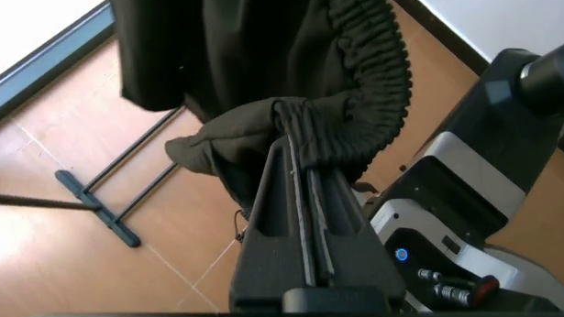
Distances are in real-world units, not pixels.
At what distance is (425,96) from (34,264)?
177.8cm

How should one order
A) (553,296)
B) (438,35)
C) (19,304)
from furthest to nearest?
(438,35), (19,304), (553,296)

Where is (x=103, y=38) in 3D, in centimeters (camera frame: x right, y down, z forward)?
(-76.2, -51.5, 125.4)

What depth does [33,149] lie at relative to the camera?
1.130m

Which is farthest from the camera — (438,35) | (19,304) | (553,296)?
(438,35)

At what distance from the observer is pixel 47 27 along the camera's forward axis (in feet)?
3.888

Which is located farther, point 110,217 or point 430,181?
point 110,217

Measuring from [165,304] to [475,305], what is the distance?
1.068m

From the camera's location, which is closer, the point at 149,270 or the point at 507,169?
the point at 507,169

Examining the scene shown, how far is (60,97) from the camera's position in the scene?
1.186 m

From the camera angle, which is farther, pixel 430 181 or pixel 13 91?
pixel 13 91

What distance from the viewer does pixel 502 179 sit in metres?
0.436

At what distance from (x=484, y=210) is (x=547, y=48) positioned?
1.252m

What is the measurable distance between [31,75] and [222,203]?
901 mm

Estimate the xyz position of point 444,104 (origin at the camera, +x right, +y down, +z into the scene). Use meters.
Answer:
(0.787, -0.261, 1.461)

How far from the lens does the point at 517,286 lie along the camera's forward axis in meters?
0.369

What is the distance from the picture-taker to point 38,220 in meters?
1.088

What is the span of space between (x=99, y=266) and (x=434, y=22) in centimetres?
182.1

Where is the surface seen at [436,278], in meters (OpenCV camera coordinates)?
(0.201, 0.157, 0.392)

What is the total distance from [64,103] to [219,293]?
977mm

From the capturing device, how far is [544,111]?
456mm

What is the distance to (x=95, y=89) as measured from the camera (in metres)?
1.217

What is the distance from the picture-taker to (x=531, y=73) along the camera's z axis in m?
0.449
